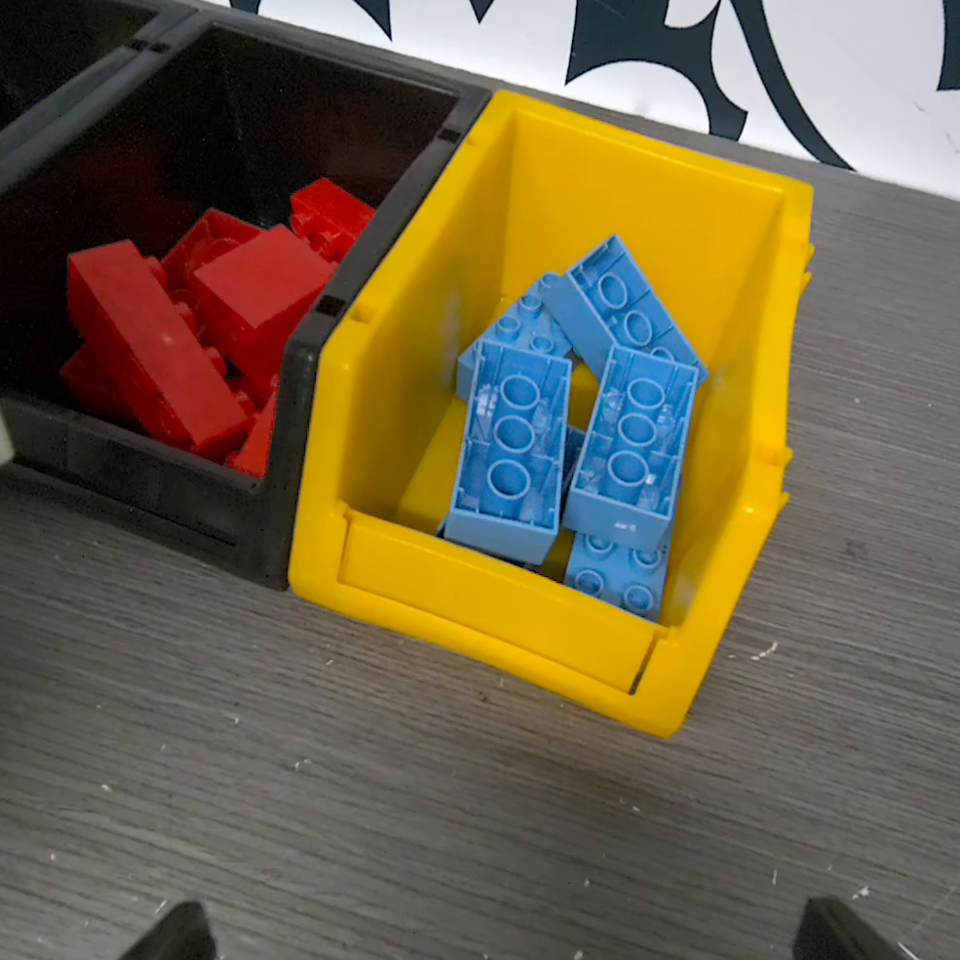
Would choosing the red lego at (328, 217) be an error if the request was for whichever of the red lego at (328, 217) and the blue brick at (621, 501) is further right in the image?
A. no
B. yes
B
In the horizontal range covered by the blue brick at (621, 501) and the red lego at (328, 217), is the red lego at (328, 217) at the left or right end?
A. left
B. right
A
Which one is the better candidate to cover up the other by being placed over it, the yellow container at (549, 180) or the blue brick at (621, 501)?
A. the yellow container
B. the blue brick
A
